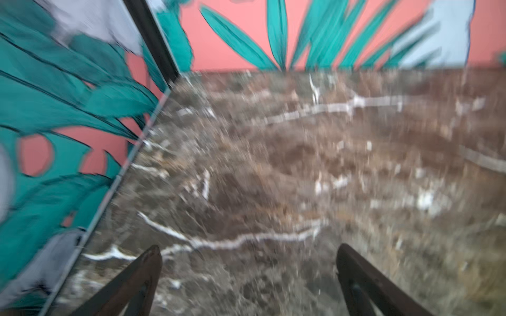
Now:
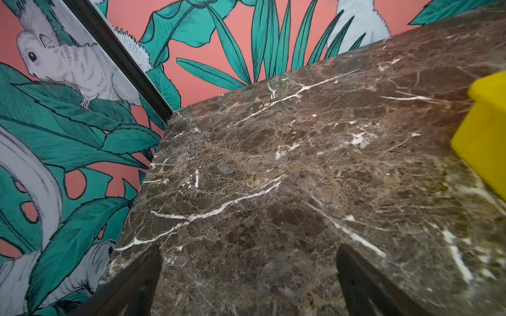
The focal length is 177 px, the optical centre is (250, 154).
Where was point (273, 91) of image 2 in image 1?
[315, 89]
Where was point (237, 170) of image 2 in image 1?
[261, 191]
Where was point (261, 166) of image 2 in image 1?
[295, 196]
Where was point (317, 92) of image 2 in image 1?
[375, 112]
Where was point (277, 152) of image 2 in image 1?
[318, 182]
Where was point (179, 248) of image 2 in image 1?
[175, 284]
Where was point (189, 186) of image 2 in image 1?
[194, 192]
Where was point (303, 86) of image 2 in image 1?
[355, 95]
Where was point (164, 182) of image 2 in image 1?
[161, 176]
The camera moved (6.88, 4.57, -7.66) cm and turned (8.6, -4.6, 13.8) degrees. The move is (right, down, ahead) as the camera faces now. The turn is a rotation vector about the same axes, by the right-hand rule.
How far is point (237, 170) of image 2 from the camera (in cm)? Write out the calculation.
Match in image 1: (261, 191)
Lens distortion: small
Corrected for the turn = (261, 191) rotated by (-8.6, 4.6, -13.8) degrees = (288, 214)
Parallax in x = 288 − 237 = 51 px
Pixels from centre = 288 − 250 = 38 px
Depth = (focal length × move right − pixels from centre × move ahead) / parallax = (177 × 6.88 − 38 × (-7.66)) / 51 = (1217.76 − (-291.08)) / 51 = 1508.84 / 51 = 29.6 cm
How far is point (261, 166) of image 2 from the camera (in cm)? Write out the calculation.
Match in image 1: (295, 196)
Lens distortion: small
Corrected for the turn = (295, 196) rotated by (-8.6, 4.6, -13.8) degrees = (326, 212)
Parallax in x = 326 − 261 = 65 px
Pixels from centre = 326 − 250 = 76 px
Depth = (focal length × move right − pixels from centre × move ahead) / parallax = (177 × 6.88 − 76 × (-7.66)) / 65 = (1217.76 − (-582.16)) / 65 = 1799.92 / 65 = 27.7 cm
